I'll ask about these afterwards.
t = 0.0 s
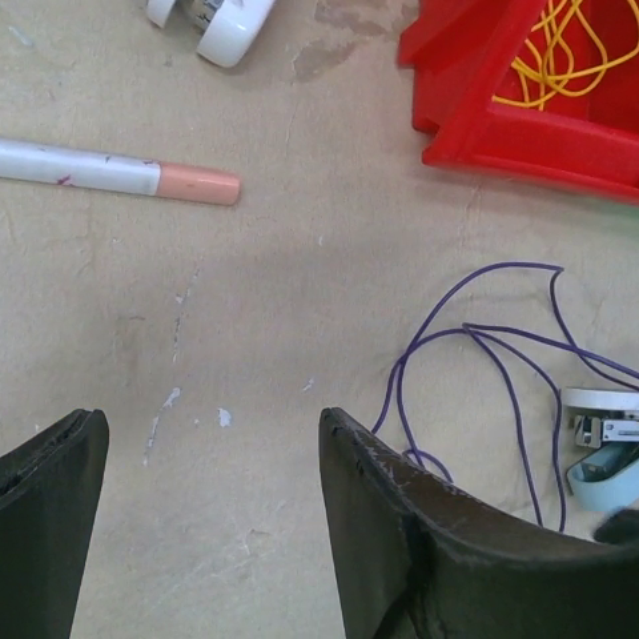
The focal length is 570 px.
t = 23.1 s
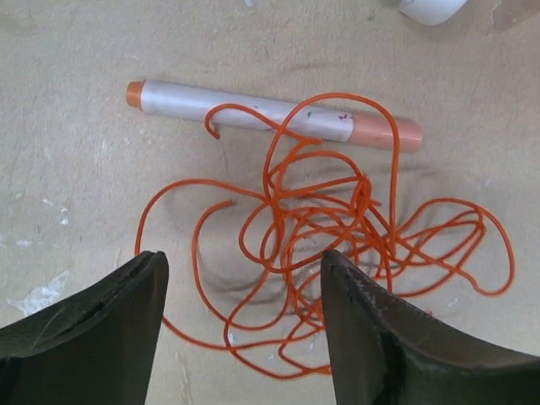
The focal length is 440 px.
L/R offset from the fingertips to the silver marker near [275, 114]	12 millimetres right
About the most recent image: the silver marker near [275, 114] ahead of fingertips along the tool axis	62 millimetres
